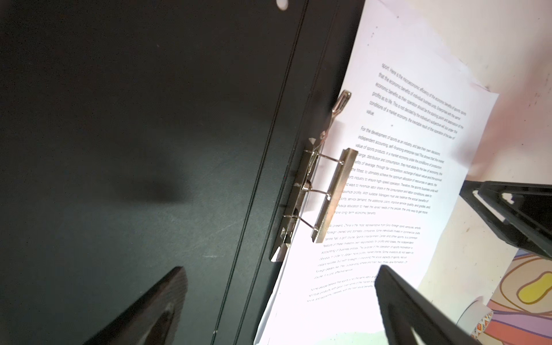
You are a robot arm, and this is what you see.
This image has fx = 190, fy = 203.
Compare the depth of pixel (x=382, y=271) and pixel (x=332, y=104). Which is farther? pixel (x=332, y=104)
Pixel (x=503, y=285) further away than pixel (x=57, y=63)? yes
Between pixel (x=409, y=149) and pixel (x=231, y=195), which is nearer the lens? pixel (x=231, y=195)
Please verify whether the lens is less than 60 mm from pixel (x=95, y=295). no
For the log: distance between pixel (x=382, y=271) and pixel (x=332, y=104) (mm)? 105
distance pixel (x=503, y=285) and pixel (x=231, y=195)
Measure in mm. 783
